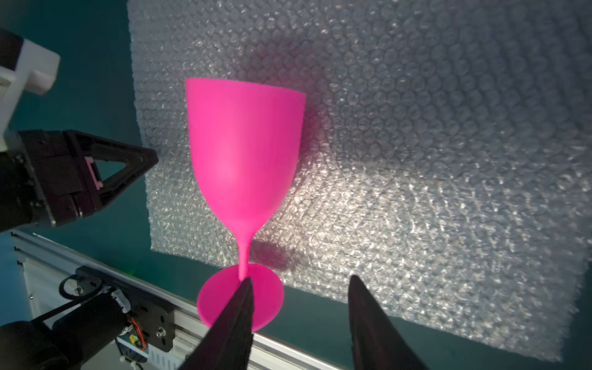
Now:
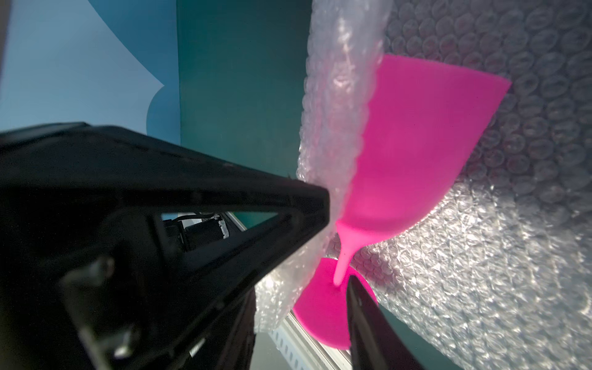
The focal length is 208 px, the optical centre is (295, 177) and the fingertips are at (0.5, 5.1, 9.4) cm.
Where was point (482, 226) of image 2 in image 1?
[354, 196]
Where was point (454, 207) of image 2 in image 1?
[336, 189]
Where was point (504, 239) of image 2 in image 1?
[367, 201]
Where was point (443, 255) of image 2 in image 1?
[338, 227]
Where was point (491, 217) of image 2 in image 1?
[358, 189]
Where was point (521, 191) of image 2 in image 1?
[368, 166]
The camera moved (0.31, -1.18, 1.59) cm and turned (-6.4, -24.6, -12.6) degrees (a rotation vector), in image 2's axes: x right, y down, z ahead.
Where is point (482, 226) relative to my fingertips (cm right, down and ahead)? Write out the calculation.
Same point in image 1: (354, 196)
Lens distortion: small, but non-square pixels can throw off triangulation
Depth ≈ 12.7 cm
Right of the camera ≈ 11.5 cm
Down from the camera ≈ 2.8 cm
Offset = (right, down, depth) − fingertips = (11.5, 2.8, 12.7) − (0.5, 5.1, 9.4) = (11.0, -2.3, 3.3) cm
Between the fingers? no
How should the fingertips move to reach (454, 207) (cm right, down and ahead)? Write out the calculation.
Same point in image 1: (336, 189)
Lens distortion: small
Without the rotation = (336, 189) rotated by (6.4, 24.6, 12.6) degrees = (442, 187)
Shift in y = 187 − 207 = -20 px
Pixels from centre = 187 − 177 = 10 px
Depth = (focal length × move down − pixels from centre × move ahead) / shift = (208 × (-1.18) − 10 × 1.59) / (-20) = (-245.44 − 15.9) / (-20) = -261.34 / (-20) = 13.1 cm
Right of the camera = (x − centre x) × depth / focal length = (454 − 295) × 13.1 / 208 = 10.0 cm
Down from the camera = (y − centre y) × depth / focal length = (207 − 177) × 13.1 / 208 = 1.9 cm
Offset = (right, down, depth) − fingertips = (10.0, 1.9, 13.1) − (0.5, 5.1, 9.4) = (9.5, -3.2, 3.7) cm
Between the fingers? no
